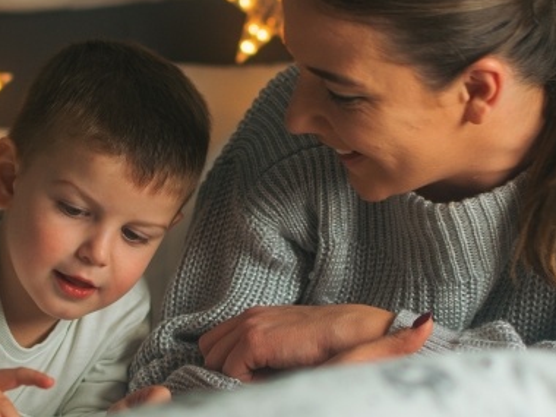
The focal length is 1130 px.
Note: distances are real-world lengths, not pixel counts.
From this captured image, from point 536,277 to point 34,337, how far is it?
1.87ft

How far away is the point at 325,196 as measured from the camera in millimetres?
1278

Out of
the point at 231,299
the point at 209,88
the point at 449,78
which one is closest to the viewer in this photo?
the point at 449,78

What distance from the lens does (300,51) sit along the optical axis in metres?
1.07

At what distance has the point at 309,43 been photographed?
41.5 inches

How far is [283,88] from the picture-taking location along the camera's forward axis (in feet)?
4.50

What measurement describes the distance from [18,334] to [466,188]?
0.53 m

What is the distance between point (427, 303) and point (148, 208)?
327 millimetres

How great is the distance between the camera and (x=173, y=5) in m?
2.17

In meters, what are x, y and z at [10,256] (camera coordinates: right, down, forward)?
(-0.29, 0.05, 1.23)

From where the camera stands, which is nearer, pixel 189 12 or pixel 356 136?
pixel 356 136

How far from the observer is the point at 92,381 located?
1325 millimetres

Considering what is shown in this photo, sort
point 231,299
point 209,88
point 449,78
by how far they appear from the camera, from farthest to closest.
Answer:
point 209,88 > point 231,299 > point 449,78

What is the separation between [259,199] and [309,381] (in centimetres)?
70

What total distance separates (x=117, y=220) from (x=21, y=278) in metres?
0.13

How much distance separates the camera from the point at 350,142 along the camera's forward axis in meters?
1.09

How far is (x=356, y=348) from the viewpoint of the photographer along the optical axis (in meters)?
1.05

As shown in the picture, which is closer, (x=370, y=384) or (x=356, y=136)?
(x=370, y=384)

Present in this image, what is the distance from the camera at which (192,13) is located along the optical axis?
216 cm

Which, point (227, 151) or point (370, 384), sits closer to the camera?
point (370, 384)

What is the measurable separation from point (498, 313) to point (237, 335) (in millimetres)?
303

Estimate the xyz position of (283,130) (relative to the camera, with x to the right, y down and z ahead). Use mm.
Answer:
(6, -90, 1315)

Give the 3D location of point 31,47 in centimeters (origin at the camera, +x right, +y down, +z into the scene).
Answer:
(-49, -32, 222)
